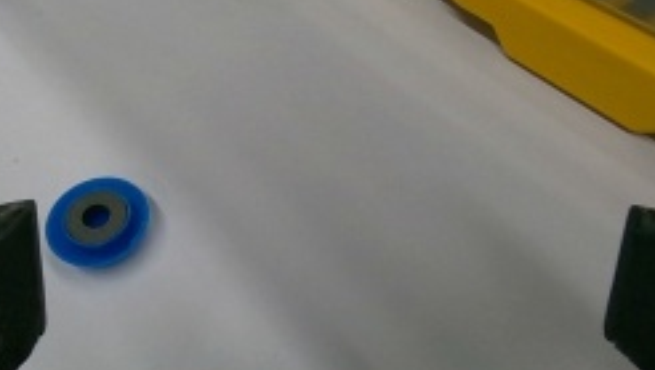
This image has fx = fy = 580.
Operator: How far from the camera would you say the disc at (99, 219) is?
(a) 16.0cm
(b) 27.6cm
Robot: a
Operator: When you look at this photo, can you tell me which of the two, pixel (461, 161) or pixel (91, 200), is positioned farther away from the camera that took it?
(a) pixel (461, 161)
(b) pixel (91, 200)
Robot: a
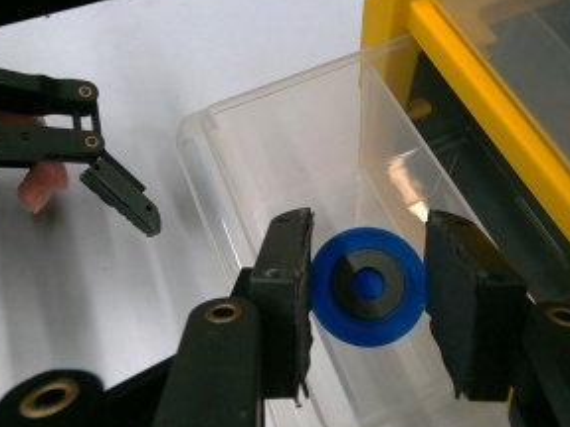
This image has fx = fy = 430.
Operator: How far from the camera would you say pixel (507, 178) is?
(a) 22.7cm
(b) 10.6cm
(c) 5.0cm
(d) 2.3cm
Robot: a
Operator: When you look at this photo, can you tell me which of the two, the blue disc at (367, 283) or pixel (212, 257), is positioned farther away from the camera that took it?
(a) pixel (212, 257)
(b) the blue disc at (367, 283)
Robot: a
